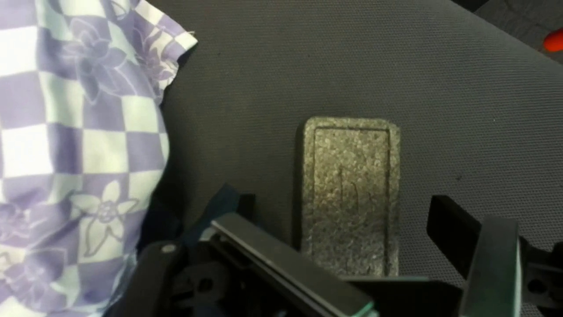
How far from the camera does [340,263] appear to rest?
0.532 feet

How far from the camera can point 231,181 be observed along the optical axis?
0.190 meters

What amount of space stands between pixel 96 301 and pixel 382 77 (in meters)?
0.177

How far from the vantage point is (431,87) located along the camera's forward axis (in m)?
0.191

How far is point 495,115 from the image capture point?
0.624 feet

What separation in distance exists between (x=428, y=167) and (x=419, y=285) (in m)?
0.113

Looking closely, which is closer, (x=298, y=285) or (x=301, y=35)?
(x=298, y=285)

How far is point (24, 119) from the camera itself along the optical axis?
0.100 metres

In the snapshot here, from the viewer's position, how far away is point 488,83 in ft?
0.627

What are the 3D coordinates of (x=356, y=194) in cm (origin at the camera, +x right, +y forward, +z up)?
(3.7, 16.4, -1.7)

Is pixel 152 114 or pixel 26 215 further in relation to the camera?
pixel 152 114

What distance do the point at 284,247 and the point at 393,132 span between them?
0.310 feet

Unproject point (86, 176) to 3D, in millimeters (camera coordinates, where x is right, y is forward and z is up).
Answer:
(-69, 113, -6)

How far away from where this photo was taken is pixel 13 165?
0.099 m

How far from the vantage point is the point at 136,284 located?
8.6 centimetres

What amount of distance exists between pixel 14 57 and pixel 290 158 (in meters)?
0.129

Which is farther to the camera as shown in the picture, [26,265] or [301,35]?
[301,35]

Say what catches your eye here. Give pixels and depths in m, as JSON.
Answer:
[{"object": "duster", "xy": [349, 189], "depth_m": 0.164}, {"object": "checked cloth", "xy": [106, 145], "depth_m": 0.117}, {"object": "chair seat", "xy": [246, 88], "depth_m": 0.191}]
